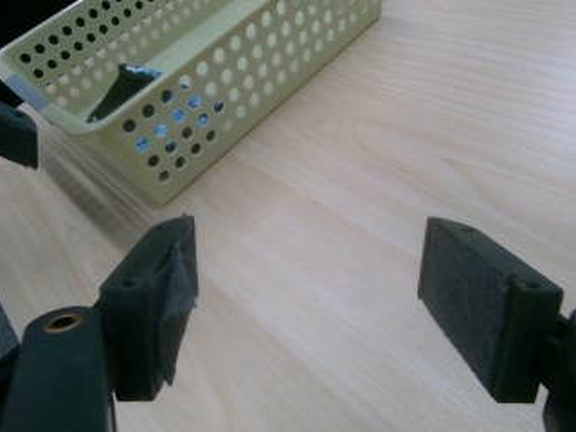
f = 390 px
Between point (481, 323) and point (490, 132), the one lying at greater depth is point (490, 132).
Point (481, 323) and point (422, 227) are 15.0 centimeters apart.
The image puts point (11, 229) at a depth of 31.1 centimeters.
